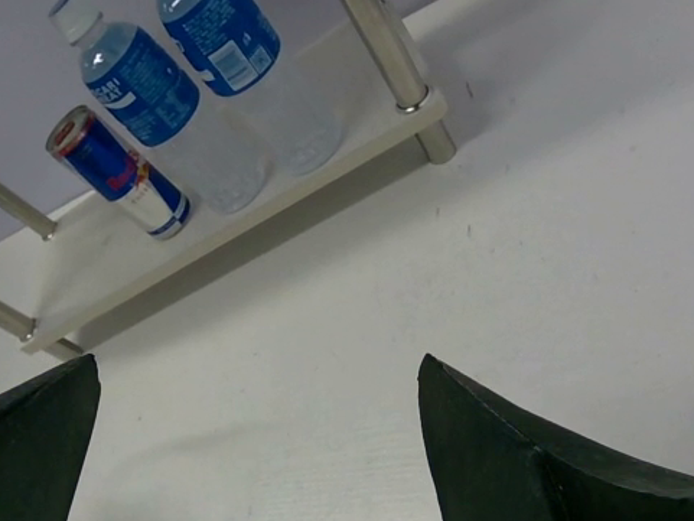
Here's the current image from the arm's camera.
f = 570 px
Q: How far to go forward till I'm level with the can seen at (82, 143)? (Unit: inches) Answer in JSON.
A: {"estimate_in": 12.5}
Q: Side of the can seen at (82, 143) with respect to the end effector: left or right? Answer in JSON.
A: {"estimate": "left"}
